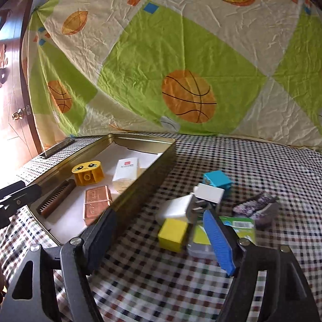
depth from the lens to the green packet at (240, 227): 6 in
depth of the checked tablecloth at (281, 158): 12 in
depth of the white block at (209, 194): 8 in
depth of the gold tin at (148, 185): 9 in
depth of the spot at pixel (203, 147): 16 in
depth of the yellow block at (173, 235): 6 in
